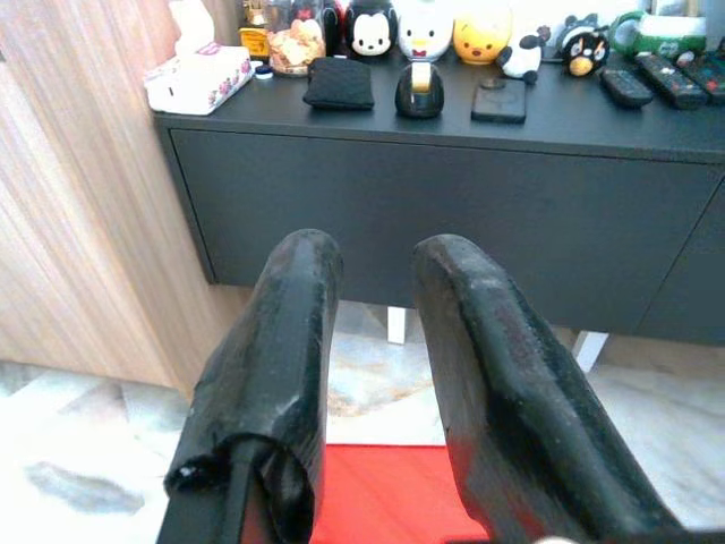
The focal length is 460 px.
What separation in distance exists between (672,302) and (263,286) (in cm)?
84.2

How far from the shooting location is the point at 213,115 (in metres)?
0.691

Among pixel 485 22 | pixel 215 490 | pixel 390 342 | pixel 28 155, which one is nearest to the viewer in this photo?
pixel 215 490

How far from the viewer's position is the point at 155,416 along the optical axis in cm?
94.9

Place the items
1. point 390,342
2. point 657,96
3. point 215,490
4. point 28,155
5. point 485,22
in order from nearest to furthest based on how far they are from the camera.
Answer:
point 215,490, point 28,155, point 657,96, point 485,22, point 390,342

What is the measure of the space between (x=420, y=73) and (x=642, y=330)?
1.880ft

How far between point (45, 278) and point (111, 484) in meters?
0.406

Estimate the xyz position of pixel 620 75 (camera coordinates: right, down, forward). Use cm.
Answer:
(42.5, -31.0, 74.1)

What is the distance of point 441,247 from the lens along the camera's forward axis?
86mm

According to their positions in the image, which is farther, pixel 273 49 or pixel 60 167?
pixel 273 49

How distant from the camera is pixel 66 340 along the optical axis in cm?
85.5

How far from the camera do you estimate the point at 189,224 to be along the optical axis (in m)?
0.823

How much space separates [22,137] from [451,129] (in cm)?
54.3

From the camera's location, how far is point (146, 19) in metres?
0.669

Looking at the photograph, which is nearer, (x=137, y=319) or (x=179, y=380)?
(x=137, y=319)

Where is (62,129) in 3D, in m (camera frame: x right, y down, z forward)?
(-0.362, -0.165, 0.554)

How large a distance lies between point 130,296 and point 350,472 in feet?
1.621

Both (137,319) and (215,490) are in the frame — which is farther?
(137,319)

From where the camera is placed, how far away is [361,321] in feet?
3.727

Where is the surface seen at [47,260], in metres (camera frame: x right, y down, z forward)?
(-0.480, -0.008, 0.699)

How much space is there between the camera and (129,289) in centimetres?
70.6

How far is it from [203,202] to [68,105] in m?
0.259

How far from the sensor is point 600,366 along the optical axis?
100.8cm
